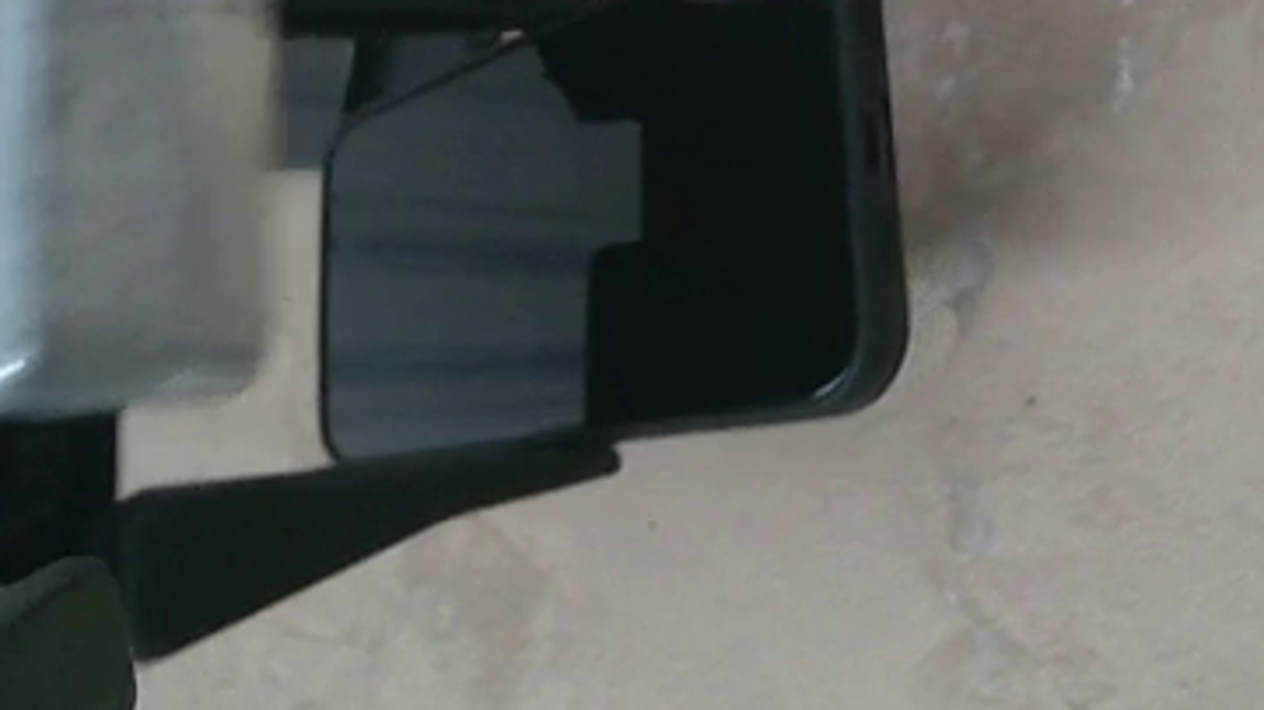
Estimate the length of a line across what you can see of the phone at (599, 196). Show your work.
True span: about 7.0 cm
Edges: (584, 15), (621, 440)
Span in the image = sqrt((621 - 584)^2 + (440 - 15)^2) = 427 px
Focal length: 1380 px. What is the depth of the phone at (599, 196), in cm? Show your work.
Distance from the camera = focal length * true span / span in the image = 1380 * 7.0 / 427 = 22.6 cm
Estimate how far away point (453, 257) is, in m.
0.248
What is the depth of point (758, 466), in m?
0.268
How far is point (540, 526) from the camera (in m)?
0.318
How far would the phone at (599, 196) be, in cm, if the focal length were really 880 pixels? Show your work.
Distance from the camera = focal length * true span / span in the image = 880 * 7.0 / 427 = 14.4 cm
